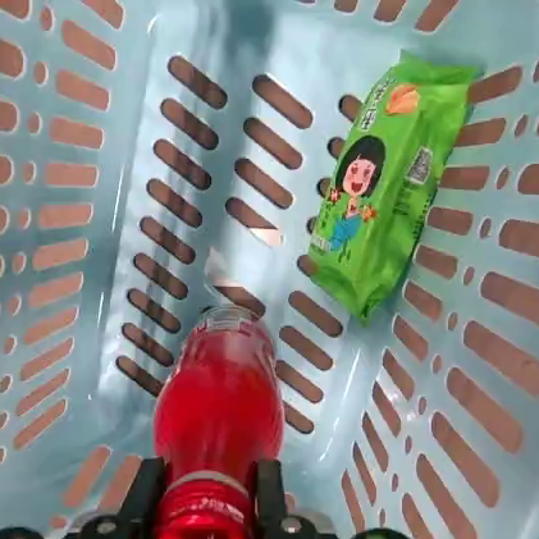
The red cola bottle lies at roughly 0.159 m from the camera.
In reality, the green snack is 0.050 m wide.
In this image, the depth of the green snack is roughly 0.224 m.
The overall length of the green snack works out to 0.119 m.
